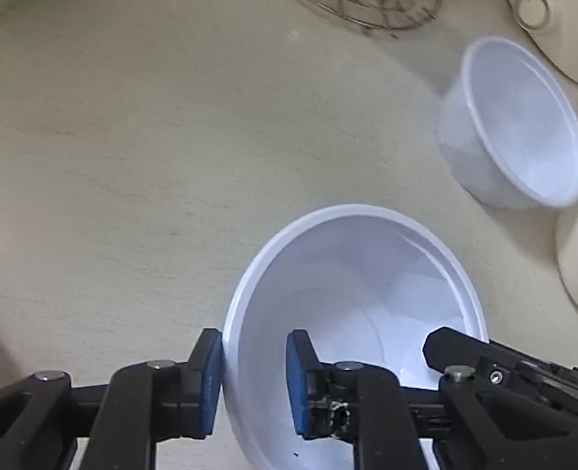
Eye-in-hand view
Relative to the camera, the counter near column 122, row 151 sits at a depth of 23 centimeters.
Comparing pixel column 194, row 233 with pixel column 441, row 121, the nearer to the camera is pixel column 194, row 233.
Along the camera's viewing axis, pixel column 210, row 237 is 24 centimeters out.
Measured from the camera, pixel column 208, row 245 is 23 centimeters away.
